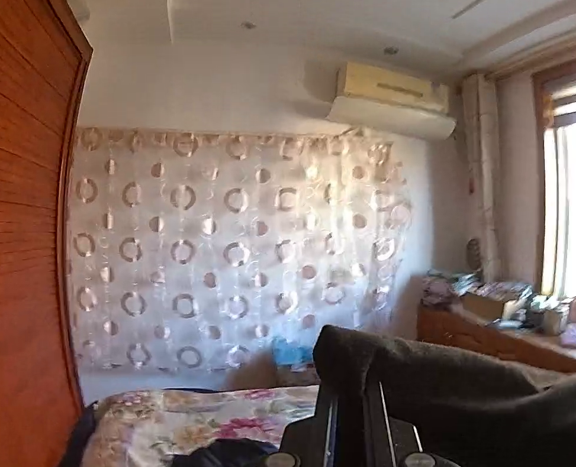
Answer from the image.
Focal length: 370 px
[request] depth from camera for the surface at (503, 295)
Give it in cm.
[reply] Its depth is about 178.1cm.
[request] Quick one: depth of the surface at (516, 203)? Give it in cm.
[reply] 200.0cm, roughly.
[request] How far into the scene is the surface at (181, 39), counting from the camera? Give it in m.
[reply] Around 2.086m.
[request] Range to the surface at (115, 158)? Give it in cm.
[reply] About 197.4cm.
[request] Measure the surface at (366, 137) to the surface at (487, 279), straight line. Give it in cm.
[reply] About 123.5cm.
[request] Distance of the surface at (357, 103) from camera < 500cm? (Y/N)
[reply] Y.
